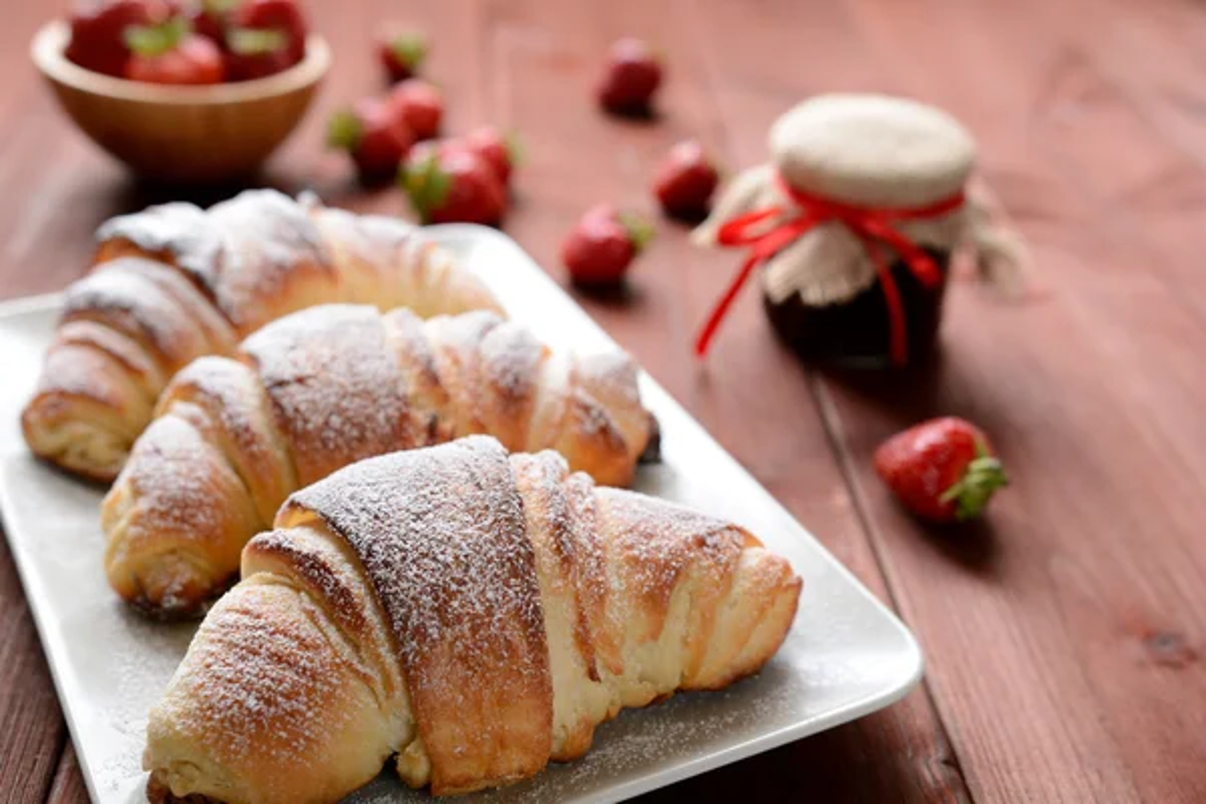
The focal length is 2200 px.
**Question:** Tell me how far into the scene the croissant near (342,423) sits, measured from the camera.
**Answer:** Its depth is about 52.0 cm.

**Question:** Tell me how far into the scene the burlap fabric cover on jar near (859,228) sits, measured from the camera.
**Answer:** Its depth is about 63.2 cm.

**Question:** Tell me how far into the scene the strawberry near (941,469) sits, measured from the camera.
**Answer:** Its depth is about 57.6 cm.

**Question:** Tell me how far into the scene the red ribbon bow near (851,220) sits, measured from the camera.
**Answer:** Its depth is about 63.1 cm.

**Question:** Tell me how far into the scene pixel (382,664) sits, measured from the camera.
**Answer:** Its depth is about 45.8 cm.

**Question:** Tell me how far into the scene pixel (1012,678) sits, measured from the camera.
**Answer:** Its depth is about 52.8 cm.

